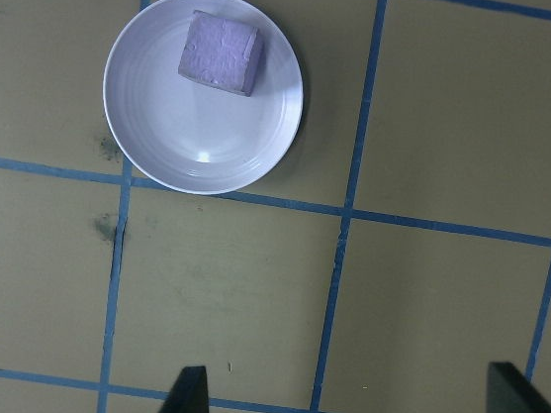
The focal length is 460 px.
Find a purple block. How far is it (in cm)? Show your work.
Location: (223, 48)
Edge pixels: (186, 43), (257, 63)
Apparent span = √((257 - 186)² + (63 - 43)²) = 74 px
Actual span ≈ 6.8 cm
Distance = focal length × actual span / apparent span = 460 × 6.8 / 74 = 42.3 cm
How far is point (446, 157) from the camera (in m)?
0.494
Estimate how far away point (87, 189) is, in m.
0.489
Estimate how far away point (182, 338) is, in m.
0.512
